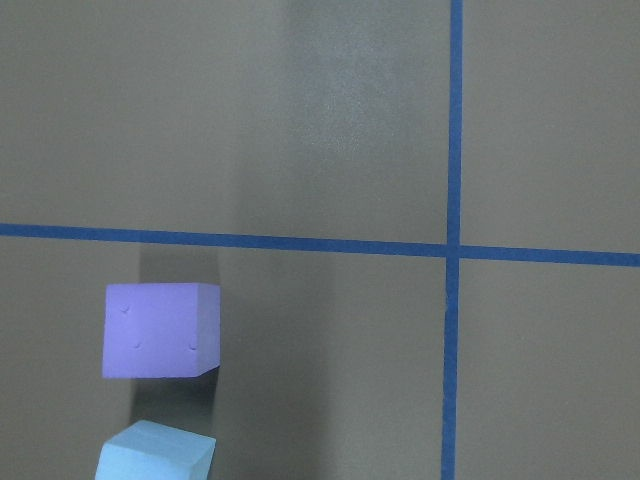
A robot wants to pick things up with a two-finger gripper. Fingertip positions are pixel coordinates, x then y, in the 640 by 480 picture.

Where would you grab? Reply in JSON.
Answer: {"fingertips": [[168, 383], [175, 272]]}

